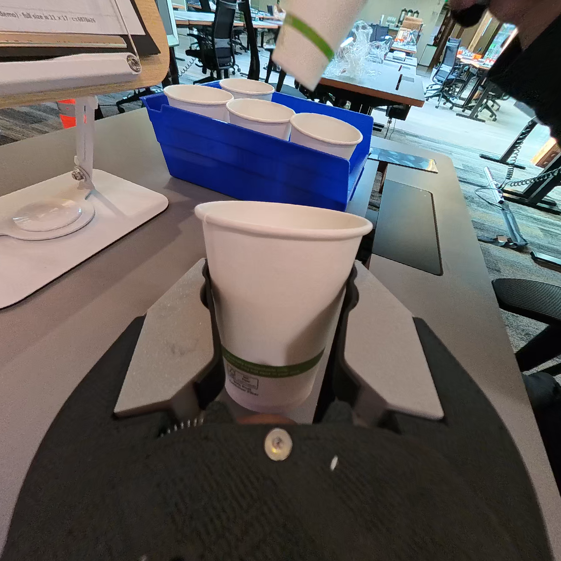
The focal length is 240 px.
Q: What is the distance between the camera and the upright white cup seen at x=282, y=288, in millimetres?
A: 95mm
Q: What is the distance between the camera and the spot at x=121, y=133, in millimetres?
A: 463mm
Q: What is the distance between the camera and the spot at x=37, y=286, in millimetres?
A: 218mm
